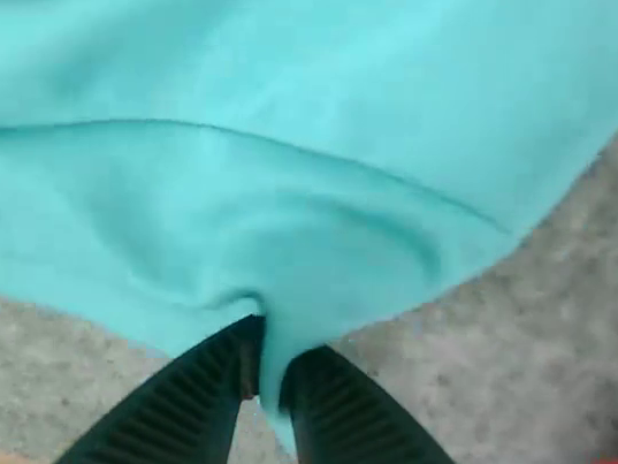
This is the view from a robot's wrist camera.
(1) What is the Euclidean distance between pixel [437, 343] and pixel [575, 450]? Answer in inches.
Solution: 2.3 inches
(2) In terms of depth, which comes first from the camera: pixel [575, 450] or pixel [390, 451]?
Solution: pixel [390, 451]
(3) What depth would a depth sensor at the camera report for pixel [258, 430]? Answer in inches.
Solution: 6.2 inches
